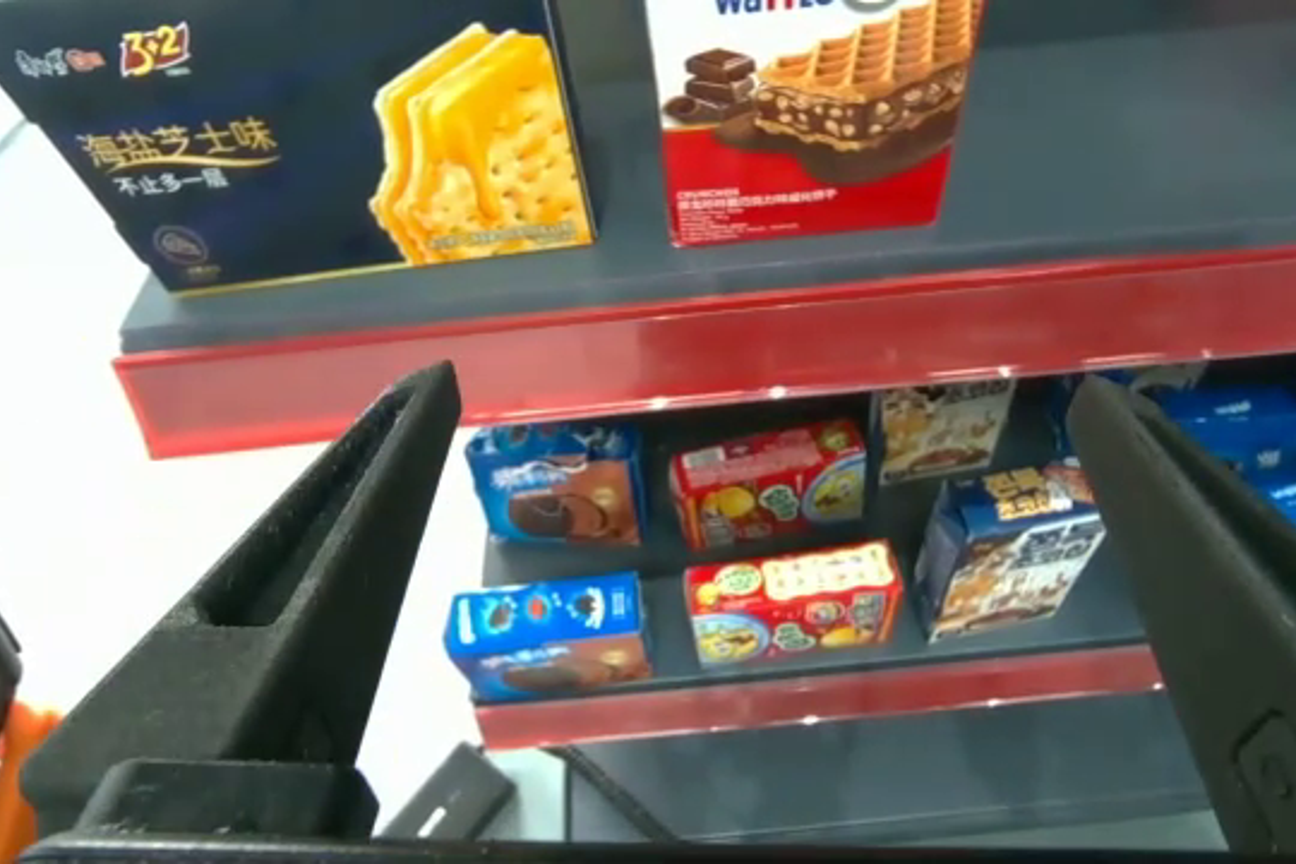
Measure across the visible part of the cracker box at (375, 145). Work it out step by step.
Real size ≈ 15.8 cm
Endpoints: (56, 145), (574, 145)
Size in pixels = 574 − 56 = 518 px
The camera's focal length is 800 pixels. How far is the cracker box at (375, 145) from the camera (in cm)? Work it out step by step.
Distance = focal length × real size / size in pixels = 800 × 15.8 / 518 = 24.4 cm
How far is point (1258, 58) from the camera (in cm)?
35.4
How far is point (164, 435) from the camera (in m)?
0.292
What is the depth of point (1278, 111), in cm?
32.8
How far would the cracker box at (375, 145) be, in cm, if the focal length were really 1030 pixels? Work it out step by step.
Distance = focal length × real size / size in pixels = 1030 × 15.8 / 518 = 31.4 cm
